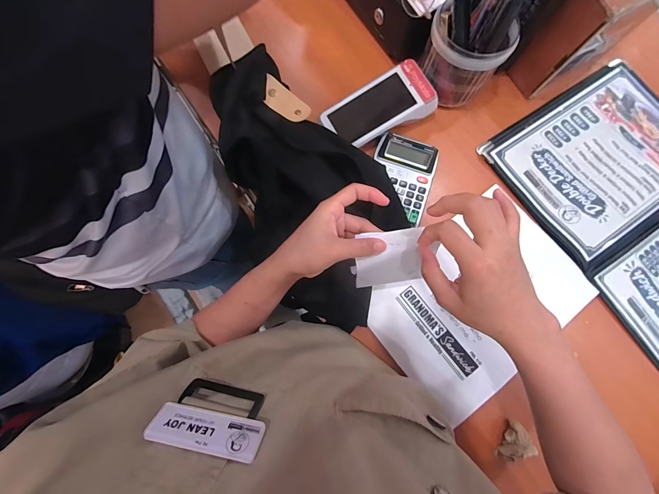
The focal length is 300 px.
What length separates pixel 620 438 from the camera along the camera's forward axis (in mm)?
250

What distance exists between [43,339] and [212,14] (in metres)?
0.981

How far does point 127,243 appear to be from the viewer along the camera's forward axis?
358 mm

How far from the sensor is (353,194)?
31.8cm

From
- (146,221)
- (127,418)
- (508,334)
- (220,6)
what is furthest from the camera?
(146,221)

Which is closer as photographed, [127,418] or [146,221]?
[127,418]

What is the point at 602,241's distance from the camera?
1.448 feet

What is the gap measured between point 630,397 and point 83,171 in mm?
703

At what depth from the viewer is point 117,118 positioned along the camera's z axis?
25.9cm

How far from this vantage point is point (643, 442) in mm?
411

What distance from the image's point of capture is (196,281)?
0.566 meters

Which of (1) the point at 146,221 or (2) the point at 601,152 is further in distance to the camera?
(2) the point at 601,152

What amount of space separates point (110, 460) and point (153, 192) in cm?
24.7

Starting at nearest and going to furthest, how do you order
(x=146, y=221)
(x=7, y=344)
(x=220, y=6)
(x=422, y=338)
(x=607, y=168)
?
(x=220, y=6) → (x=146, y=221) → (x=422, y=338) → (x=607, y=168) → (x=7, y=344)

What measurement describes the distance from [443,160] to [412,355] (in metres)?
0.301

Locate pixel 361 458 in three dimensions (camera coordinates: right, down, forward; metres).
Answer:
(0.021, 0.142, 0.203)

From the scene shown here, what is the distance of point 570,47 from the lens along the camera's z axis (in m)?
0.417

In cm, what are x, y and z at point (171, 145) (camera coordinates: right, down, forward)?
(-19.0, -12.3, 36.7)

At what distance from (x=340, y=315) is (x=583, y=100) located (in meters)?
0.537

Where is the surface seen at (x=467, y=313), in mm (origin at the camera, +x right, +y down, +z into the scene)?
(113, 55, 247)

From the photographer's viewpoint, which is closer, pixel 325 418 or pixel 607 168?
pixel 325 418

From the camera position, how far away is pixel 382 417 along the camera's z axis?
0.820 feet

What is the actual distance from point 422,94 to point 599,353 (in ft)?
1.477
